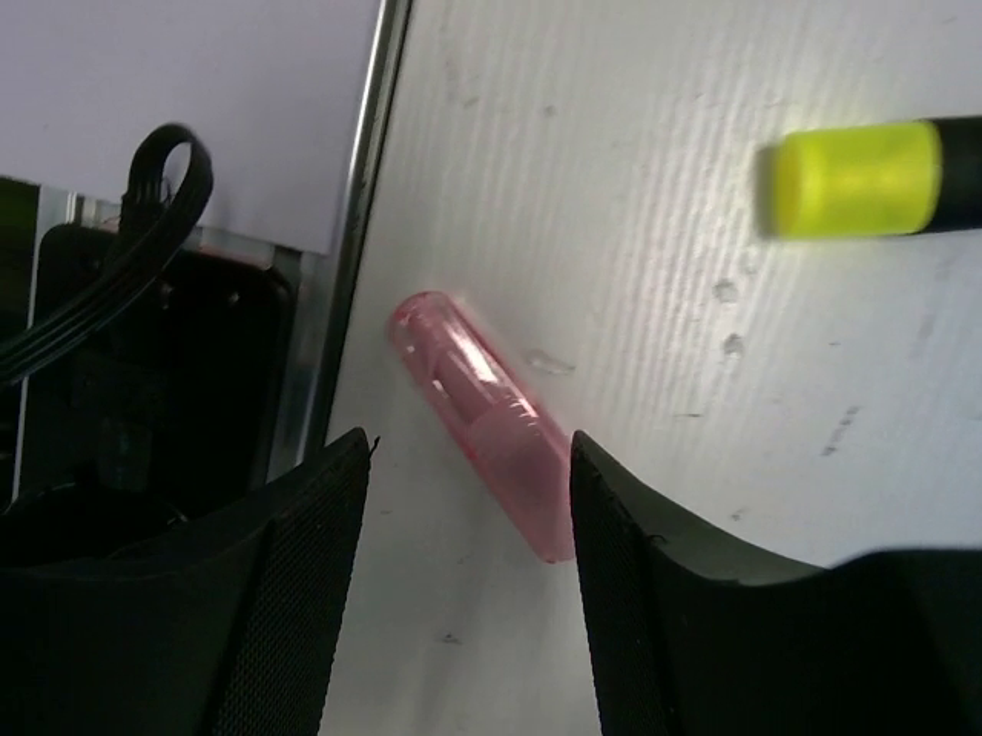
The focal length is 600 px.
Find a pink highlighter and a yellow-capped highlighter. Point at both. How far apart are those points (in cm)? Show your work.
Pink highlighter: at (484, 419), depth ≈ 16.5 cm
Yellow-capped highlighter: at (860, 175), depth ≈ 14.0 cm
Gap across the image ≈ 10.6 cm
Depth gap = 16.5 - 14.0 = 2.5 cm
Total distance = √(gap across the image² + depth gap²) = √(10.6² + 2.5²) = 10.9 cm
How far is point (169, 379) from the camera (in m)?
0.174
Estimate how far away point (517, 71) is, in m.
0.153
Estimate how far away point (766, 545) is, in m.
0.171
